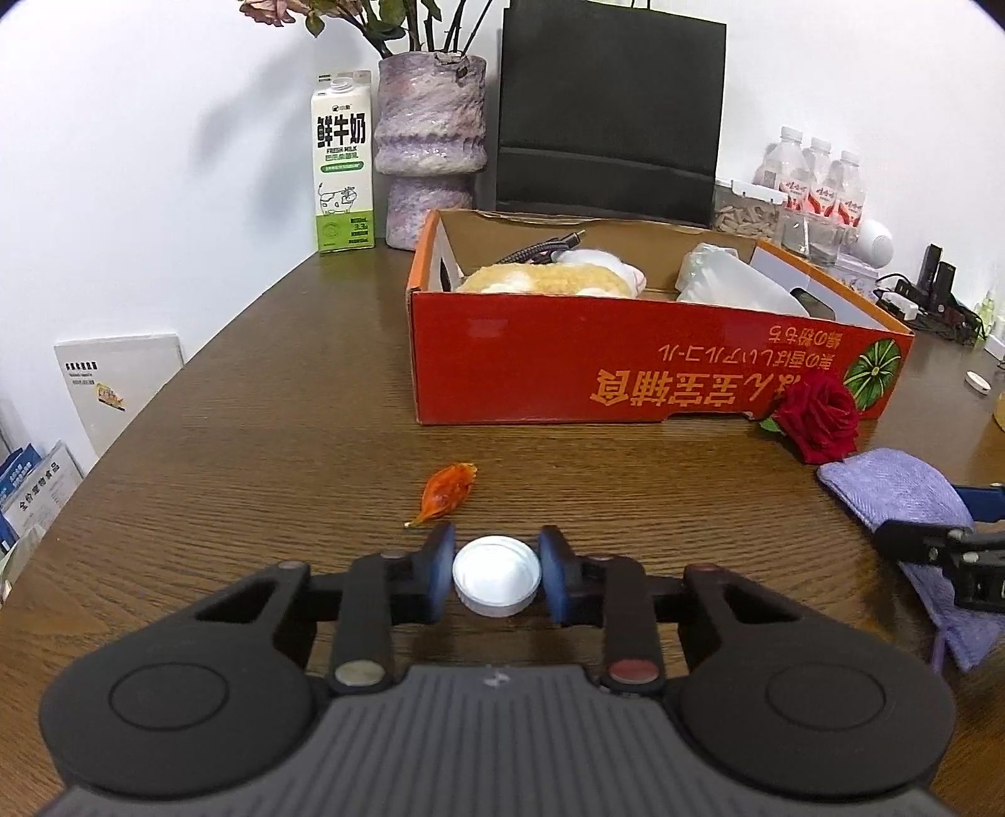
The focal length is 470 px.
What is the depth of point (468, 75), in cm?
41.5
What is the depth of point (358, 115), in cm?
44.9
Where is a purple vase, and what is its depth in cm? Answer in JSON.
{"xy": [431, 145], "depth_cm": 44.6}
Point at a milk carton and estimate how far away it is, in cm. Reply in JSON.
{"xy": [343, 164], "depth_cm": 47.8}
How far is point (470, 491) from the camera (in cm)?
19.8
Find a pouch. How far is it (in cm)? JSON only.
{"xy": [899, 491], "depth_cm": 18.0}
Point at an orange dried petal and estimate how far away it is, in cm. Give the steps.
Pixel: (448, 488)
Endpoints: (424, 487), (460, 505)
Size in pixels = √((460 − 424)² + (505 − 487)²) = 40 px
Real size ≈ 1.7 cm
Distance = focal length × real size ÷ size in pixels = 470 × 1.7 ÷ 40 = 20.0 cm
